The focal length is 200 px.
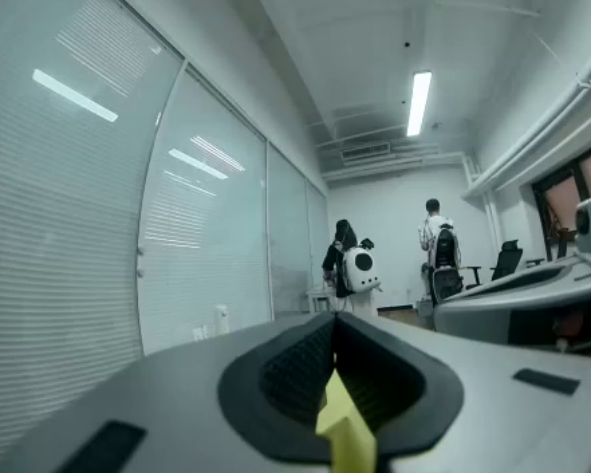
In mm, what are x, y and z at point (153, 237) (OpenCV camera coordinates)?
(-673, 17, 894)

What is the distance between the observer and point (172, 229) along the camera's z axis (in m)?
0.99

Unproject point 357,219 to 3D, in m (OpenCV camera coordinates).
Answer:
(1.169, -0.326, 3.714)

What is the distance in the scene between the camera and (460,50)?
1.30 metres

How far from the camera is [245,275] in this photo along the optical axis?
1.49 m

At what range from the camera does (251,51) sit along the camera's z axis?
5.413ft

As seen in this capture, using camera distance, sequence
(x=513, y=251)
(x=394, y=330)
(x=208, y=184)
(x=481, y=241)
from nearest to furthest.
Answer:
1. (x=394, y=330)
2. (x=208, y=184)
3. (x=513, y=251)
4. (x=481, y=241)

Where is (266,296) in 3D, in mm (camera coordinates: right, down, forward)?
(-248, 496, 1670)

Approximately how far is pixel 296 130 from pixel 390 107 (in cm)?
153.1

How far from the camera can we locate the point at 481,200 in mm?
2783

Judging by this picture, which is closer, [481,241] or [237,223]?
[237,223]

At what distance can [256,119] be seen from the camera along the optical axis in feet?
5.69

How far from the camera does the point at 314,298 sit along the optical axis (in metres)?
2.33

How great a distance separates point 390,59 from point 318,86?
998mm

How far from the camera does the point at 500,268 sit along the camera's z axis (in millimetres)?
1954

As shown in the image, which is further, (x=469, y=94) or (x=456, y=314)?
(x=469, y=94)

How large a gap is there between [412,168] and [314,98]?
7.687 ft

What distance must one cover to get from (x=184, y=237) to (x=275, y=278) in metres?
0.94

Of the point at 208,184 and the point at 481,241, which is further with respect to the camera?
the point at 481,241

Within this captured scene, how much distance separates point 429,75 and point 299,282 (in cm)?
264.9

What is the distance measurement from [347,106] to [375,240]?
2377mm

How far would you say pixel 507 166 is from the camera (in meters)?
1.75

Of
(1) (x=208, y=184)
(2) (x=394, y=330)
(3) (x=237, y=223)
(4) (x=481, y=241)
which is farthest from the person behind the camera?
(4) (x=481, y=241)
